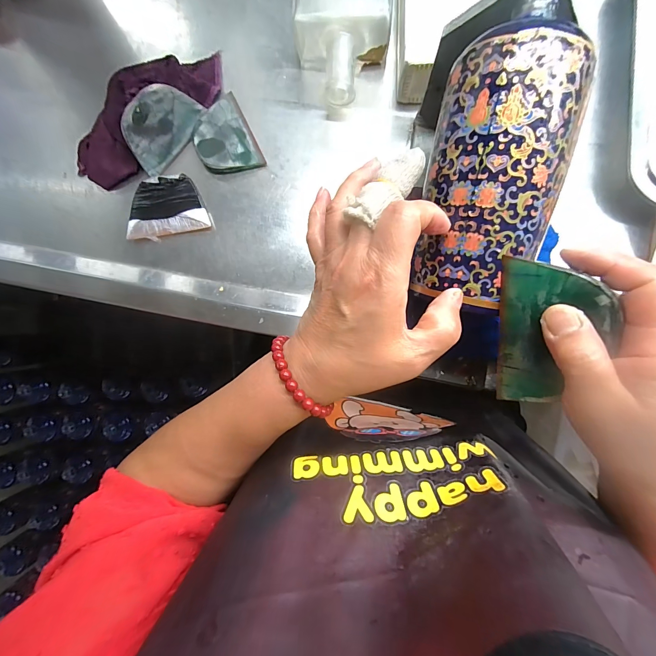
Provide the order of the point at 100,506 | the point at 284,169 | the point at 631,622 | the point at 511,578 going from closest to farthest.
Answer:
the point at 511,578 < the point at 631,622 < the point at 100,506 < the point at 284,169

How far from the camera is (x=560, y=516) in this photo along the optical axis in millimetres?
200

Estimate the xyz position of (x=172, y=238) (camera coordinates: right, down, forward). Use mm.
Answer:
(-159, -93, 328)

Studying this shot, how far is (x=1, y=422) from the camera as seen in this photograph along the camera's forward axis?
0.82m

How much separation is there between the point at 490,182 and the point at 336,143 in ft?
0.64

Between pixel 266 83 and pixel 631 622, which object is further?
pixel 266 83

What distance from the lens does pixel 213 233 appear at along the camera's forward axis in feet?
1.07

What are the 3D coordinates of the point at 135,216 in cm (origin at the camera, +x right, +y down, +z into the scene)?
(-19.7, -11.5, 32.7)

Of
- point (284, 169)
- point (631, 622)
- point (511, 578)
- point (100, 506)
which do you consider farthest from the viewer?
point (284, 169)

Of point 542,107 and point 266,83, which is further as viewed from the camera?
point 266,83

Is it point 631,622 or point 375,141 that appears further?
point 375,141

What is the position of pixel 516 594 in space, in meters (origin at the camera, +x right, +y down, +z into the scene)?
(0.068, 0.096, 0.119)

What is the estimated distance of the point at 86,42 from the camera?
35.6 cm

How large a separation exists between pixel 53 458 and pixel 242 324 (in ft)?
2.82

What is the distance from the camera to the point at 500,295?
20.2cm

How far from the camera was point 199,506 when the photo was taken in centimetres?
25.6

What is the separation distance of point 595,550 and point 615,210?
301 millimetres

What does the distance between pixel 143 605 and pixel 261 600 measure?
0.07m

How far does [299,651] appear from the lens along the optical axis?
13.5 centimetres

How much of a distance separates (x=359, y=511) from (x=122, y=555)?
136 mm

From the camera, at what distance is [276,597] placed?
0.498 ft

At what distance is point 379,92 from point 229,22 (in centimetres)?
18.4

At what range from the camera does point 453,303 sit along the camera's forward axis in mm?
190
